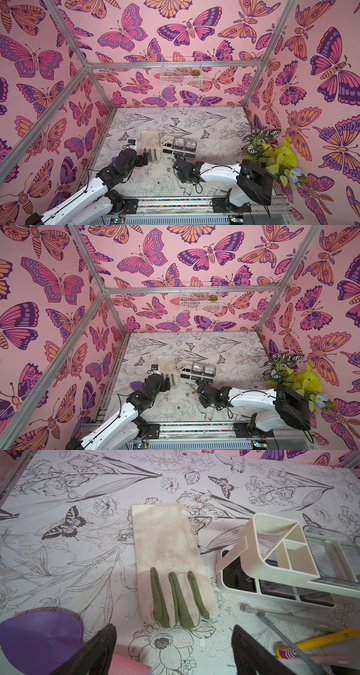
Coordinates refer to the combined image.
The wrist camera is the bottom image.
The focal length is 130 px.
Q1. Can you estimate how far the grey toothbrush at pixel column 281, row 633 is from the beige cloth at pixel column 168, row 547? [millimetres] Roughly is fine. Spell it out.
A1. two hundred fifty millimetres

Q2. What does the beige cloth at pixel column 168, row 547 measure across? [millimetres] Roughly is fine. Spell it out.
A2. one hundred thirty millimetres

Q3. From end to end, how long is the beige cloth at pixel column 168, row 547? [millimetres] Roughly is fine. Spell it out.
A3. two hundred forty millimetres

Q4. Along the viewing direction, how far away is the beige cloth at pixel column 168, row 547? [millimetres] Roughly is fine. Spell it out.
A4. two hundred fifty-two millimetres

